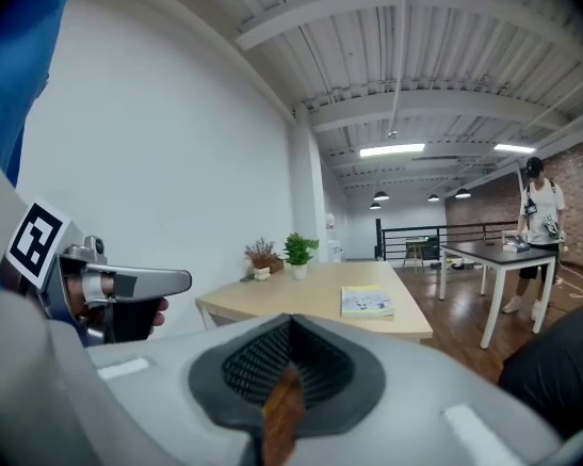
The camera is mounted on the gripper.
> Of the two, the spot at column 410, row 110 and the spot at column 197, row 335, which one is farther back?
spot at column 410, row 110
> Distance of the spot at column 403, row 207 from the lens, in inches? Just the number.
176.4
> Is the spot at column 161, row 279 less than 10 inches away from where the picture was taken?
yes
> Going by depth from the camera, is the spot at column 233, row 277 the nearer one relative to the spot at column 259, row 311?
no
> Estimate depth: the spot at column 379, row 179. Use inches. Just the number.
180.1
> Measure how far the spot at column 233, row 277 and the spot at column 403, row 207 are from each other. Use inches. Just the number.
212.0
